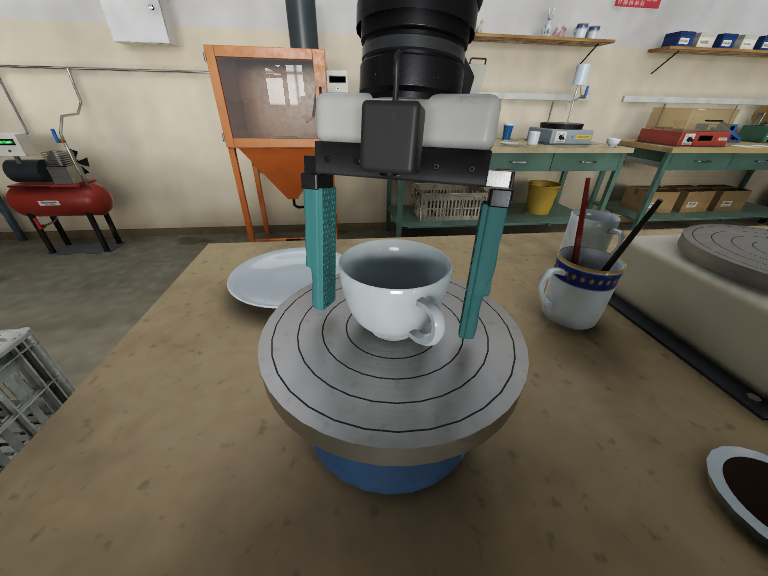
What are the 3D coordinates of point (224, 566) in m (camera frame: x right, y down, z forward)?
(-0.108, 0.189, 0.207)

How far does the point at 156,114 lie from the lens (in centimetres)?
243.9

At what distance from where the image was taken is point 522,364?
0.23m

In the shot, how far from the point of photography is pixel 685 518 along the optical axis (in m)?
0.24

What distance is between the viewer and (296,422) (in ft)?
0.62

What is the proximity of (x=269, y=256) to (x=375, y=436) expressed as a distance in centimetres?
47.2

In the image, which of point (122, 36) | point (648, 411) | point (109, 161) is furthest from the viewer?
point (109, 161)

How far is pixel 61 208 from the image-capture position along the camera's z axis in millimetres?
2352

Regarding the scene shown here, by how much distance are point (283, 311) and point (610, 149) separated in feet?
9.73

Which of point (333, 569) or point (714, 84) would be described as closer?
point (333, 569)

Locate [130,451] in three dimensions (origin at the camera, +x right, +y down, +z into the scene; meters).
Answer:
(-0.227, 0.147, 0.273)

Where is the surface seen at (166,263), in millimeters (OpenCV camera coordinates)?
(-1736, -196, 2433)

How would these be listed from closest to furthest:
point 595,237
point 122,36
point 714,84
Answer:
point 595,237 < point 122,36 < point 714,84

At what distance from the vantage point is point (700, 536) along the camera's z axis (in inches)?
8.93

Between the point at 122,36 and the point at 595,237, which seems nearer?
the point at 595,237

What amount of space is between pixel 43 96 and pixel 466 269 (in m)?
3.51

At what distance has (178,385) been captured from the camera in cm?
33.7

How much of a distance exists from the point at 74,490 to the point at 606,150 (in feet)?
10.23

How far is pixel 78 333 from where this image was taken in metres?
1.70

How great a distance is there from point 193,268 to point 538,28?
3229 mm

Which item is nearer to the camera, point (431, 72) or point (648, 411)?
point (431, 72)

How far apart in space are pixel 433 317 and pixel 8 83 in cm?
376.9

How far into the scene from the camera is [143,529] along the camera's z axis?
0.736 feet
